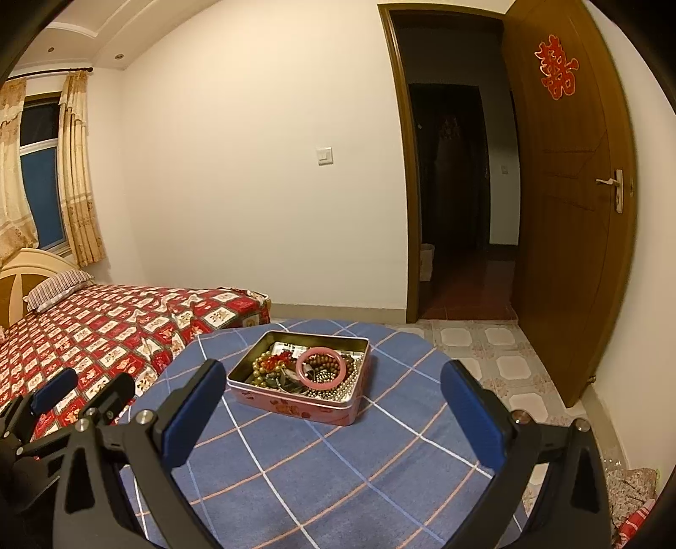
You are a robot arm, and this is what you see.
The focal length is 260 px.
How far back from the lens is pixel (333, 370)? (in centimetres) 39.9 centimeters
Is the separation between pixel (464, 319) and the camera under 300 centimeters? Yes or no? Yes
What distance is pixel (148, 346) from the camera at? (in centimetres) 50.0 centimeters
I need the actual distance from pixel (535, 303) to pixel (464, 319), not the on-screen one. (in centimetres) 50.7 centimeters
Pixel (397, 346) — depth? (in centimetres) 44.7 centimeters
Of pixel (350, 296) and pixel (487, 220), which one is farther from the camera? Pixel (487, 220)
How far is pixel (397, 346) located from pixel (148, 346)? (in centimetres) 56.2 centimeters
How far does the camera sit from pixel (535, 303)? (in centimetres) 116.8 centimeters
